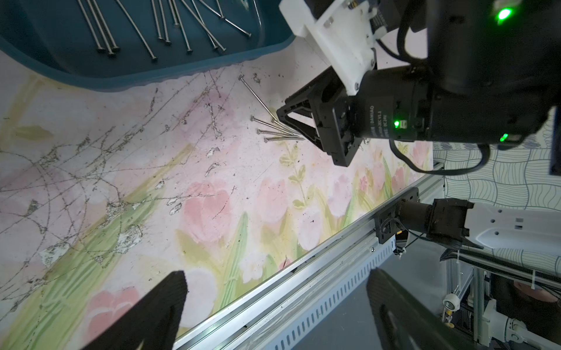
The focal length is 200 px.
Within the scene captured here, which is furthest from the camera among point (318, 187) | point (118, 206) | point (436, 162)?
point (436, 162)

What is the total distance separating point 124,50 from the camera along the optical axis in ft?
0.608

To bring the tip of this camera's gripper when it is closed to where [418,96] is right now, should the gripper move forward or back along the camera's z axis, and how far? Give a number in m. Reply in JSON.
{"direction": "forward", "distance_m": 0.046}

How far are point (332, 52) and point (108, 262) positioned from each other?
0.270 m

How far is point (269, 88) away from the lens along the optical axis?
279 mm

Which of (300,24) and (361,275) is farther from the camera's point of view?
(361,275)

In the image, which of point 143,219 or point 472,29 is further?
point 143,219

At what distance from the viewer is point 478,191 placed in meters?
0.599

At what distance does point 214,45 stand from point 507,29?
0.238m

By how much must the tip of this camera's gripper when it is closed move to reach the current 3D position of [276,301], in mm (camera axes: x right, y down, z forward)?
(0, 141, 211)

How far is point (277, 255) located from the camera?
0.992ft

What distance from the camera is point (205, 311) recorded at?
9.67 inches

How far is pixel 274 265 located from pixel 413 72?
0.277 meters

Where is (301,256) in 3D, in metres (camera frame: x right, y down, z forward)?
(0.041, 0.135, 0.330)

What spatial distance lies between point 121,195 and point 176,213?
5.4cm

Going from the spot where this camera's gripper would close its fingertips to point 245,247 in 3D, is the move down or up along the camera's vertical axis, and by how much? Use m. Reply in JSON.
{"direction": "down", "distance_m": 0.049}

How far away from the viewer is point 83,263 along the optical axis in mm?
181

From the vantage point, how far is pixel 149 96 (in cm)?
20.2

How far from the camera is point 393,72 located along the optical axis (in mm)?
156

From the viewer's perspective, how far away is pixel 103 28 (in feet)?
0.581

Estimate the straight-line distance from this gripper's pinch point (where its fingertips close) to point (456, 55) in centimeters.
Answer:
13.6

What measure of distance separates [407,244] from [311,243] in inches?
14.00

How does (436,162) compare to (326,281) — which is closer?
(326,281)

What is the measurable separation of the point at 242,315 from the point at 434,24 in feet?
1.101

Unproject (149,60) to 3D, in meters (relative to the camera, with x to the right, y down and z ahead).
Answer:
(-0.127, -0.103, 0.196)

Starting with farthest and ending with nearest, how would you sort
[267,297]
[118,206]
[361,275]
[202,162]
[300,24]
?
[361,275]
[267,297]
[202,162]
[118,206]
[300,24]

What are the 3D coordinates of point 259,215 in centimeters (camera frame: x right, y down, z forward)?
(-2.5, 5.9, 28.1)
